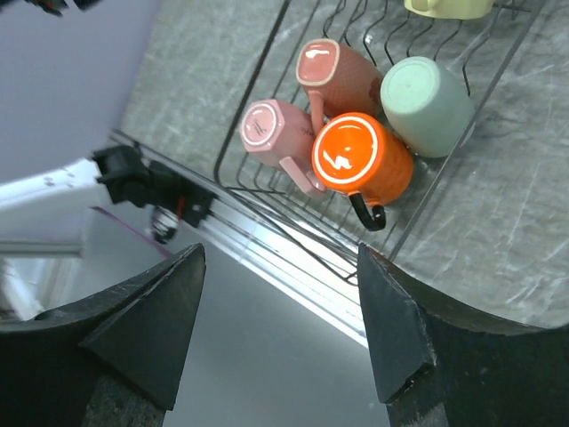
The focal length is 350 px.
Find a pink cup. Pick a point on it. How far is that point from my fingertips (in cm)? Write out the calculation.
Where the fingertips would meet: at (279, 255), depth ~ 14.9 cm
Pink cup: at (276, 131), depth ~ 36.9 cm
Ahead = object depth - fingertip depth = 36.9 - 14.9 = 22.0 cm
Right of the fingertips ~ -1.1 cm
Down from the fingertips ~ -10.3 cm
Distance = sqrt(ahead**2 + right**2 + down**2) = sqrt(22.0**2 + (-1.1)**2 + (-10.3)**2) = 24.3 cm
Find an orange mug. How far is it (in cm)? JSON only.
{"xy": [360, 160], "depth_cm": 33.9}
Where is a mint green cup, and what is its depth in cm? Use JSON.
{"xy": [428, 104], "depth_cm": 28.9}
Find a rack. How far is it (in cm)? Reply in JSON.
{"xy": [380, 28], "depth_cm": 46.5}
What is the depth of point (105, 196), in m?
0.53
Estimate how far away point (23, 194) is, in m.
0.49
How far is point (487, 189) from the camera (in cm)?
37.4
